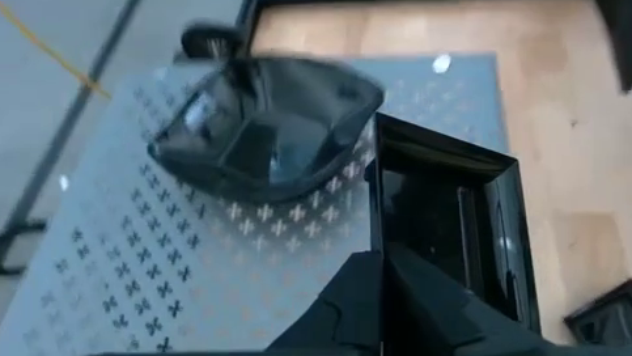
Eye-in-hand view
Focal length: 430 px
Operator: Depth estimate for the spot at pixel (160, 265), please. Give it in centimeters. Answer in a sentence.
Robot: The distance from the camera to the spot at pixel (160, 265) is 19.9 cm.
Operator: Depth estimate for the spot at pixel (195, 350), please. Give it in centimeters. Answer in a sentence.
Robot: The distance from the camera to the spot at pixel (195, 350) is 17.5 cm.
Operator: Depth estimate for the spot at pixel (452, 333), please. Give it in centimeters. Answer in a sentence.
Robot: The distance from the camera to the spot at pixel (452, 333) is 6.0 cm.
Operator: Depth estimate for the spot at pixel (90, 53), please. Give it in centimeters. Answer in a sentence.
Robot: The distance from the camera to the spot at pixel (90, 53) is 197.3 cm.
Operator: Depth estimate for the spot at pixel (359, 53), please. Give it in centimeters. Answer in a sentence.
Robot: The distance from the camera to the spot at pixel (359, 53) is 47.8 cm.
